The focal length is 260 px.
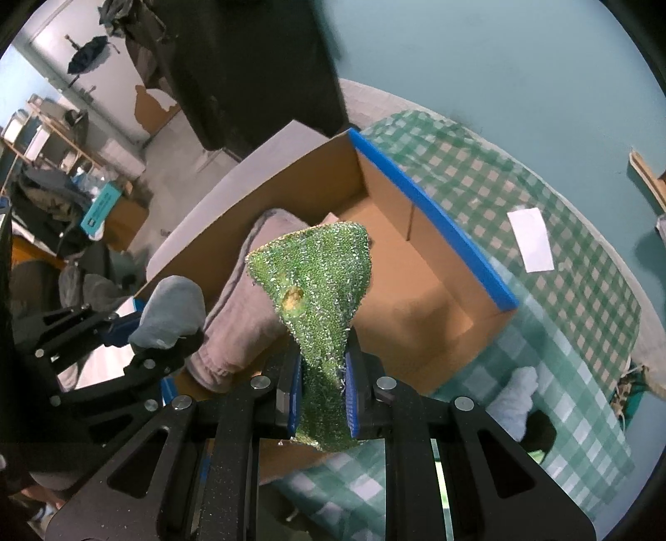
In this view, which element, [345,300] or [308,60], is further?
[308,60]

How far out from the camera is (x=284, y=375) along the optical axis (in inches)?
3.18

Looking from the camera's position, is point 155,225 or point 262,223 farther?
point 155,225

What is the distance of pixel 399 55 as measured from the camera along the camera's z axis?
55.6 centimetres

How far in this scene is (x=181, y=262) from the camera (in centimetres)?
24.4

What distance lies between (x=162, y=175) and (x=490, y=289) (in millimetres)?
2110

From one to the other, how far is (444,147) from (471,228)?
285mm

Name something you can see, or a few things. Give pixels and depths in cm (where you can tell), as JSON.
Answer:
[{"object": "white paper", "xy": [531, 239], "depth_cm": 52.9}, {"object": "checked bench", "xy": [583, 325]}, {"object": "glittery green cloth", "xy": [319, 287], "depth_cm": 10.3}]

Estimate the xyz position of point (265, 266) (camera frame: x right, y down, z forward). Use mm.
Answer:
(-25, -1, 109)

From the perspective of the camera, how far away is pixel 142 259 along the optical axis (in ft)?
4.56

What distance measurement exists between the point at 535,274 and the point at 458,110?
1.740ft

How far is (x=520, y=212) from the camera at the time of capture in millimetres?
560

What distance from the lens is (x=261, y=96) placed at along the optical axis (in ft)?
2.26

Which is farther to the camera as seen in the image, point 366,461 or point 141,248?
point 141,248

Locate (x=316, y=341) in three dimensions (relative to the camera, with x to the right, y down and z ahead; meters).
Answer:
(-0.002, 0.028, 0.096)

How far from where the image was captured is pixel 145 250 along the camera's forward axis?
1.41 meters

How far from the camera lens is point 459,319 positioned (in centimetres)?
25.1

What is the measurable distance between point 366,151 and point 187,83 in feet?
2.30
